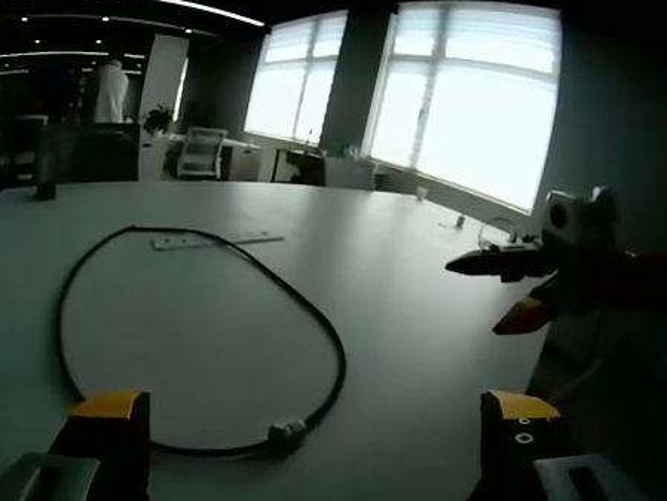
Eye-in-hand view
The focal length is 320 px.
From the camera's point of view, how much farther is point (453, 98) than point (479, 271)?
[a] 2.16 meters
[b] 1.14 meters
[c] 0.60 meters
a
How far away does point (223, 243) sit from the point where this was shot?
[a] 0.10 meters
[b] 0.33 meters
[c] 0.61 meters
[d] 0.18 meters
c
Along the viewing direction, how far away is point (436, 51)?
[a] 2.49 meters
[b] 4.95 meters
a
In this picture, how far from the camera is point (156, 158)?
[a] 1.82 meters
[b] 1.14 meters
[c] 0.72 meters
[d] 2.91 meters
d
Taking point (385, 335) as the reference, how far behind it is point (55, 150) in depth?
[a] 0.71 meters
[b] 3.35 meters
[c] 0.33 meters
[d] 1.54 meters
c
